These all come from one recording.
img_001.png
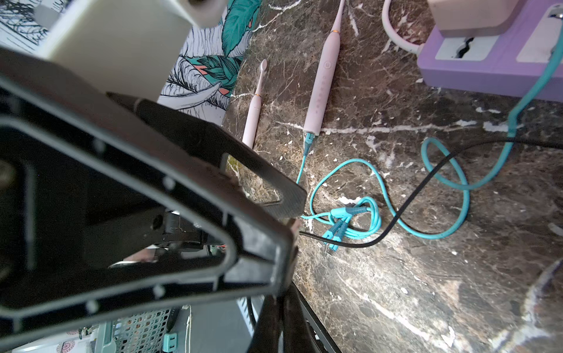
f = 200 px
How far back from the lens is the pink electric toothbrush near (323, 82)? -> approximately 10.7 inches
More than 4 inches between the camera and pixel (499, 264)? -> yes
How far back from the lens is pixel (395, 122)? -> approximately 8.3 inches
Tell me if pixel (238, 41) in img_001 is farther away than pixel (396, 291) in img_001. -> yes
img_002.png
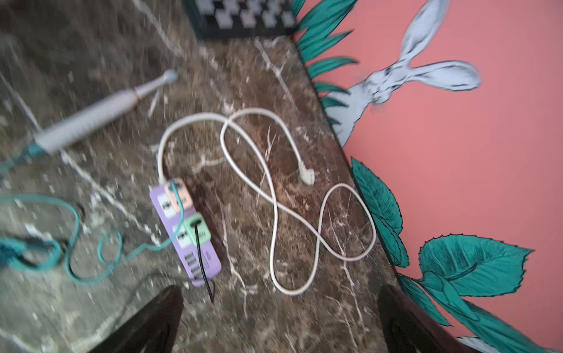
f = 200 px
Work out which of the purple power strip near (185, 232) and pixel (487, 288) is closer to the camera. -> the purple power strip near (185, 232)
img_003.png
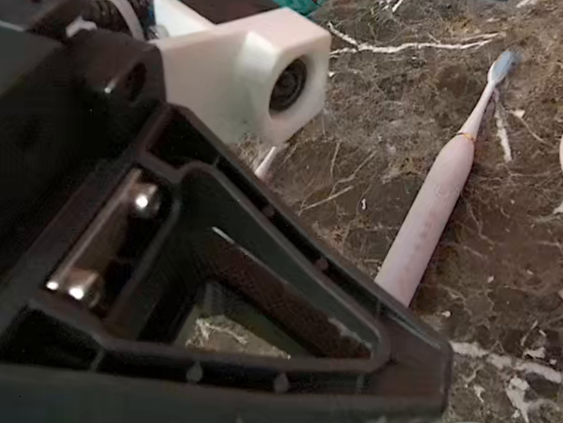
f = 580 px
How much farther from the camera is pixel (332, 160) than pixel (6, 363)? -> approximately 14.6 inches
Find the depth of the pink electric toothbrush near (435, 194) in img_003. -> approximately 14.0 inches
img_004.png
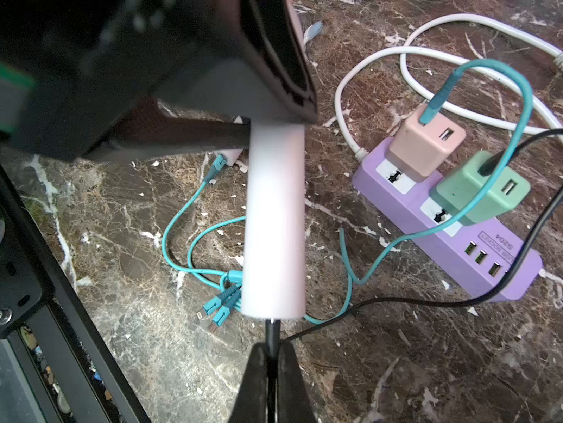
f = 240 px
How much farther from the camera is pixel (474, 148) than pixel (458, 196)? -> approximately 3.1 inches
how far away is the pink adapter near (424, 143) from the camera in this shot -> approximately 7.3 inches
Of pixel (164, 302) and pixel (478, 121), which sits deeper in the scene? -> pixel (478, 121)
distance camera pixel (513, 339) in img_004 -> approximately 8.2 inches
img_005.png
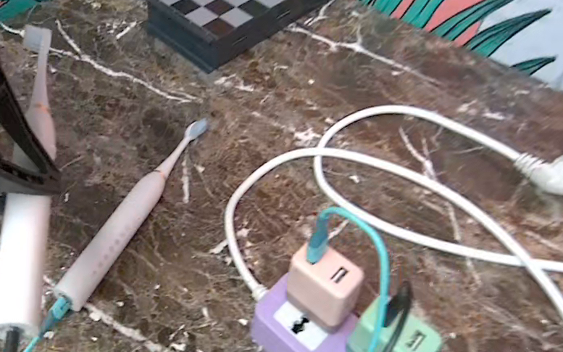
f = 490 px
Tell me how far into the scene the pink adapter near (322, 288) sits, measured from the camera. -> approximately 11.8 inches
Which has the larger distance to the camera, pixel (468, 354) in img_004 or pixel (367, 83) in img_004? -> pixel (367, 83) in img_004
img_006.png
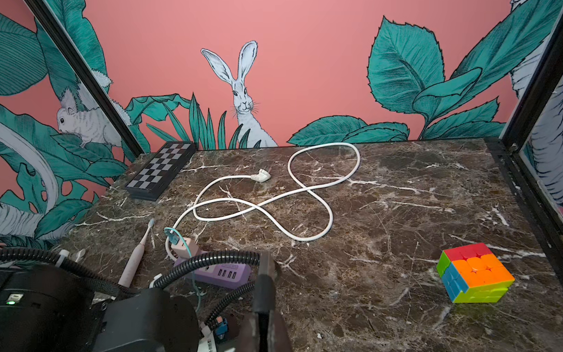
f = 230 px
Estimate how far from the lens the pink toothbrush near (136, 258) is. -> approximately 19.4 inches
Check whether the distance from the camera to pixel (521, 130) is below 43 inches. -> yes
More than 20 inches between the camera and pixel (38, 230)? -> yes
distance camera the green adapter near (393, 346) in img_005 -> approximately 11.1 inches
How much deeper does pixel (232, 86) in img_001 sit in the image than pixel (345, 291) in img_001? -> approximately 14.8 inches
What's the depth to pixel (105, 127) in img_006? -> approximately 32.2 inches
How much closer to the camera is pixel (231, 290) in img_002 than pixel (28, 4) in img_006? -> 10.0 inches
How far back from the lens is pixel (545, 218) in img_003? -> approximately 12.7 inches
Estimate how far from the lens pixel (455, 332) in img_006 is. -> approximately 13.2 inches
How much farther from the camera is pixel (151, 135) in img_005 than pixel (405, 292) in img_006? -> 3.3 inches
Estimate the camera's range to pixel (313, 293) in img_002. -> approximately 17.0 inches
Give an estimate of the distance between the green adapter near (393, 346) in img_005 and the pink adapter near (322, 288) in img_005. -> approximately 1.9 inches
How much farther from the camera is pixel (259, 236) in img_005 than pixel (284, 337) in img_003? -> 10.9 inches
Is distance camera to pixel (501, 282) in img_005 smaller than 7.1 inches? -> no
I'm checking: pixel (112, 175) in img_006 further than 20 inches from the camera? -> yes
